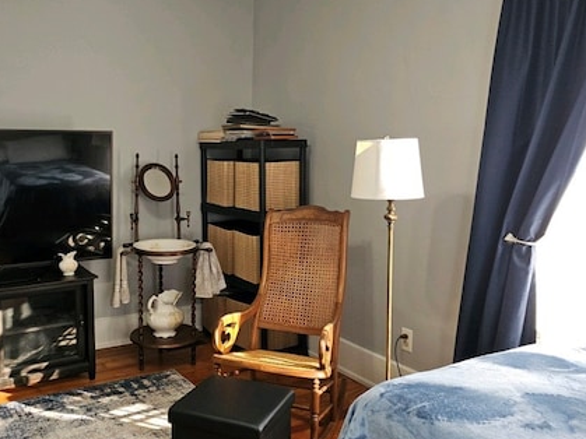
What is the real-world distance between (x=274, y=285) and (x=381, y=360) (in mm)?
730

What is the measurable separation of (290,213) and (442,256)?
2.75 feet

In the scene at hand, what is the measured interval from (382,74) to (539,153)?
1.12 metres

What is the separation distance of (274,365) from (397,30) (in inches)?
71.9

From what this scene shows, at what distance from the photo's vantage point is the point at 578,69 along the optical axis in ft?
7.77

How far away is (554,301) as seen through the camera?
8.49ft

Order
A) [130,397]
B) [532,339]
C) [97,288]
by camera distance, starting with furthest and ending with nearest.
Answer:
1. [97,288]
2. [130,397]
3. [532,339]

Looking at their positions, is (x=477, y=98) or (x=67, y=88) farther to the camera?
(x=67, y=88)

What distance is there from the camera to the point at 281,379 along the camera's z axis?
344 centimetres

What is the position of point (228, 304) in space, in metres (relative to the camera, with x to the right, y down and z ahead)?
(-0.43, 0.56, 4.03)

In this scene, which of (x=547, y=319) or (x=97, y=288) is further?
(x=97, y=288)

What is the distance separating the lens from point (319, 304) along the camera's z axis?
3285mm

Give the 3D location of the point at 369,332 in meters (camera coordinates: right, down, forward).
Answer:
(0.44, 0.65, 3.58)

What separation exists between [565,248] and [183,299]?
8.72ft

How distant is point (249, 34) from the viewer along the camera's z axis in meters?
4.48

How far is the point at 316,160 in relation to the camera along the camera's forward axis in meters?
3.90

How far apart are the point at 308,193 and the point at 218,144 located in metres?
0.69

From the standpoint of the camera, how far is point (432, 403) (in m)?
1.57

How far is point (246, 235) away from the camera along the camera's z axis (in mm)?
3898

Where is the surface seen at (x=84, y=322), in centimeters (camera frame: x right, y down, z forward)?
(-123, 61, 351)

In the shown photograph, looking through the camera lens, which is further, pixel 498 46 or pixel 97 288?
pixel 97 288

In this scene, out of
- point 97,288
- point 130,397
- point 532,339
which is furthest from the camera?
point 97,288

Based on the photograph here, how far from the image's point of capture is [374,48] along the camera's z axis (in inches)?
134
